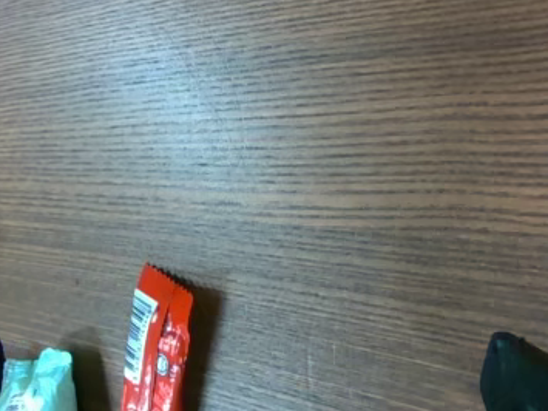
**Looking at the gripper, is the orange-red snack packet off to its left or its right?**
left

**How far should the end effector advance along its axis to be level with the orange-red snack packet in millimetres? Leave out the unit.**
64

**vertical offset of the orange-red snack packet from the tool axis in the gripper frame in millimetres?**
down: 64

